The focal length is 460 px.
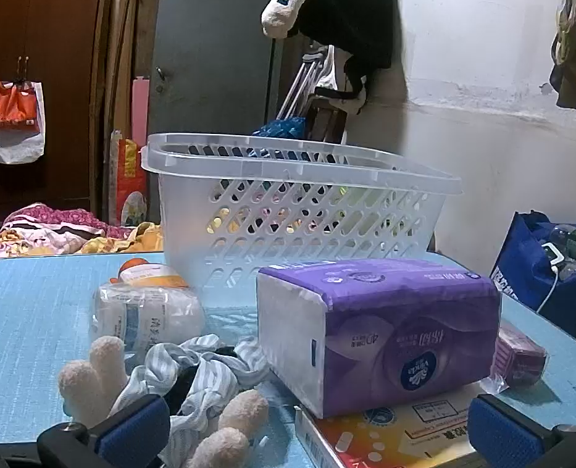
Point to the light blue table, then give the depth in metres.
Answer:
(10,324), 0.313 metres

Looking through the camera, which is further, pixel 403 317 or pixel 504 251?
pixel 504 251

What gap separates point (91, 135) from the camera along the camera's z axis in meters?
2.286

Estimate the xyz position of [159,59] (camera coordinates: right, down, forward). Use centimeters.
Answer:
(-76.4, -104.9, 253.2)

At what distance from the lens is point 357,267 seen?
26.2 centimetres

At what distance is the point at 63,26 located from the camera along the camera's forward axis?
6.660 feet

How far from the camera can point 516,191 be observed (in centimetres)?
98.3

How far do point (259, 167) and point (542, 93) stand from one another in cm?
85.9

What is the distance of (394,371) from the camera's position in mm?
228

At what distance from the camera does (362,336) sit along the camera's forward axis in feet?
0.716

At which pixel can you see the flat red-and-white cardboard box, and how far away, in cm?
[399, 450], 20.4 cm

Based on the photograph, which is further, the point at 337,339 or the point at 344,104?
the point at 344,104

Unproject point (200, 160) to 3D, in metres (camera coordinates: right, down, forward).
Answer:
(-0.062, -0.053, 0.321)

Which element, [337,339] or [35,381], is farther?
[35,381]

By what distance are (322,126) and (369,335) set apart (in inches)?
68.62

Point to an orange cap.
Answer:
(133, 263)

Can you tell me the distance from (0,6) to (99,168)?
1137 mm

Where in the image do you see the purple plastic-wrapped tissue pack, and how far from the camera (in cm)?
(379, 333), 22.2 cm

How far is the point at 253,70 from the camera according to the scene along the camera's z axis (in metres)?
2.759

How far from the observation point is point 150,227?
1398mm

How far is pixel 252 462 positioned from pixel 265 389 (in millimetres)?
59
